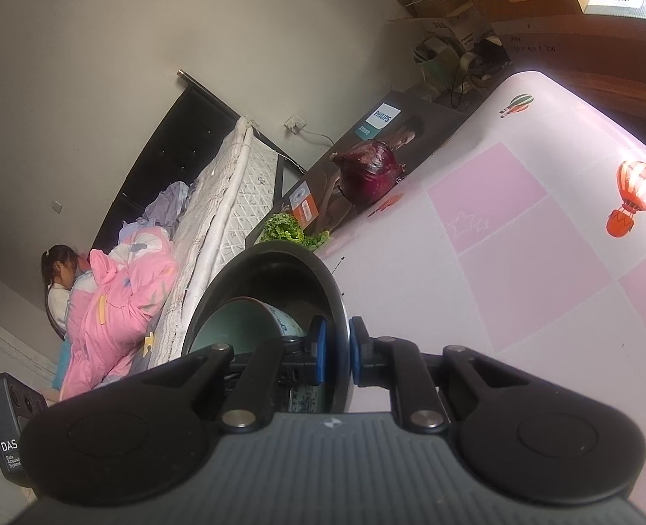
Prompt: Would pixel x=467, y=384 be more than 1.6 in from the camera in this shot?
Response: yep

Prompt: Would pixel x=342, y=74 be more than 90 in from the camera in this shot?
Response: nope

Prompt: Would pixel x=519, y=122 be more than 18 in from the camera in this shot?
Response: nope

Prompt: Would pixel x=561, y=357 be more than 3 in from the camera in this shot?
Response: yep

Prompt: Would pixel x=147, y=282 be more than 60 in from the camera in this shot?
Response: nope

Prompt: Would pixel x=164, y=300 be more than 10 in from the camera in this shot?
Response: yep

